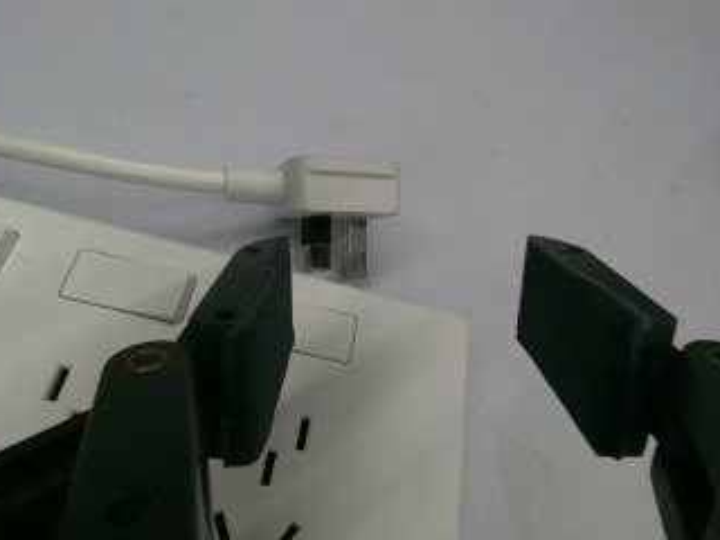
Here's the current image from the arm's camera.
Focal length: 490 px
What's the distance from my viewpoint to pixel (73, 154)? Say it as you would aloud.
thirteen centimetres

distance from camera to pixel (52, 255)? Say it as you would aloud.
twelve centimetres

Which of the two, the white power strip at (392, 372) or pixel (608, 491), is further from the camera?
pixel (608, 491)

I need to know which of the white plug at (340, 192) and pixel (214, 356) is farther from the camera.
the white plug at (340, 192)

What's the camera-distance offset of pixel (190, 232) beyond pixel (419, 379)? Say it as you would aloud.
three centimetres

